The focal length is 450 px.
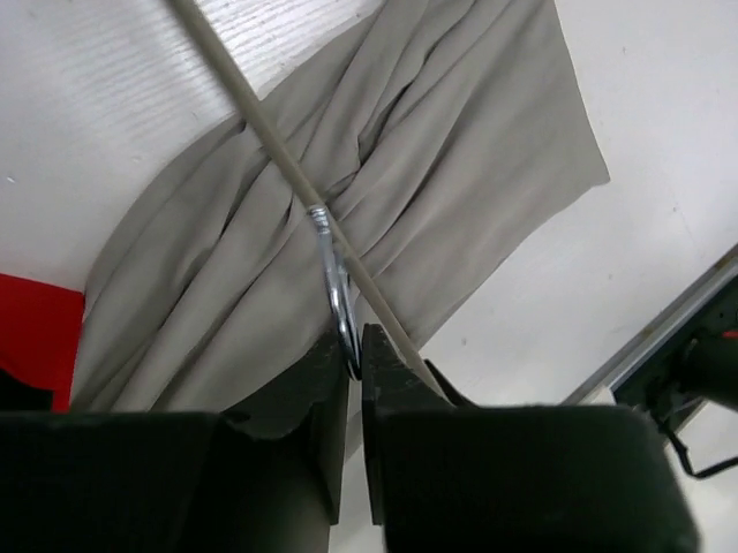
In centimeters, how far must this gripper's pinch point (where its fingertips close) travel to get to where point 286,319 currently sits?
10.7

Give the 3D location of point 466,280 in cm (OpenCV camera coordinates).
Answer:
(6.2, -0.2, 30.0)

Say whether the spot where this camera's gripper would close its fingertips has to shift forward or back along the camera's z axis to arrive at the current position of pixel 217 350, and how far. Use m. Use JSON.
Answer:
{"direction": "forward", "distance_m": 0.086}

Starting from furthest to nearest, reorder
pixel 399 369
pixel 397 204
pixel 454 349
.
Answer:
pixel 454 349 → pixel 397 204 → pixel 399 369

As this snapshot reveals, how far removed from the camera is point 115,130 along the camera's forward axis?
0.667 ft

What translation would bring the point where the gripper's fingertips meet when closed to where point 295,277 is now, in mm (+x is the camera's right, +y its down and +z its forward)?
(-37, -20, 101)

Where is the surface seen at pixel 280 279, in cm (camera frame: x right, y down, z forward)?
(-5.0, -0.2, 24.8)

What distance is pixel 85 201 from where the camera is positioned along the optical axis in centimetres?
20.4

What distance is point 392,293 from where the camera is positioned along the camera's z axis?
272 millimetres

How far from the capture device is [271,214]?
241 millimetres

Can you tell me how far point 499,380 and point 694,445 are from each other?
314 millimetres

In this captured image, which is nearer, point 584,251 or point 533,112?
point 533,112

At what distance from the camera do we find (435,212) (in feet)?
0.92

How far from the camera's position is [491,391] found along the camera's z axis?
344 mm

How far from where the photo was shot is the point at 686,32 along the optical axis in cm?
34.6

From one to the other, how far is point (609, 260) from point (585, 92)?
135mm

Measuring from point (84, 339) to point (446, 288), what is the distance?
0.20 m

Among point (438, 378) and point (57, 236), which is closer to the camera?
point (57, 236)

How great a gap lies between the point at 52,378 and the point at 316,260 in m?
0.13

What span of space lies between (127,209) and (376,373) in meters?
0.17

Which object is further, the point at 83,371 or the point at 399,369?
the point at 83,371

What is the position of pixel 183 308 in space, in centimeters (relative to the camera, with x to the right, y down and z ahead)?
(-9.5, 1.3, 22.8)

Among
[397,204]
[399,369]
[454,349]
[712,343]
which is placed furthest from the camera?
[712,343]

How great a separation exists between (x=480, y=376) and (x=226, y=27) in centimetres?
27.2

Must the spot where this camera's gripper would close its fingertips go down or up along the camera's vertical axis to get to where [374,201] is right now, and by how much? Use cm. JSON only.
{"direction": "up", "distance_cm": 6.4}

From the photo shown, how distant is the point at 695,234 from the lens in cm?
41.0

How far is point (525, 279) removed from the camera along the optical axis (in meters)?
0.33
